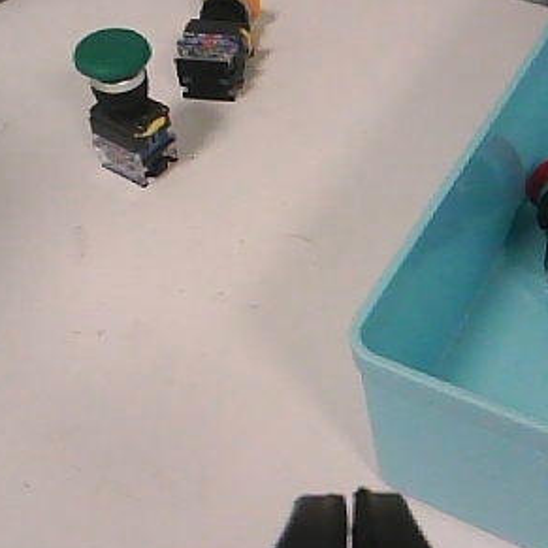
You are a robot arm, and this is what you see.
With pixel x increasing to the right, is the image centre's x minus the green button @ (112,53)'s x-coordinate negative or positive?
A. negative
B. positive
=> B.
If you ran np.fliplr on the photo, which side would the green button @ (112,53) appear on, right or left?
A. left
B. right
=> B.
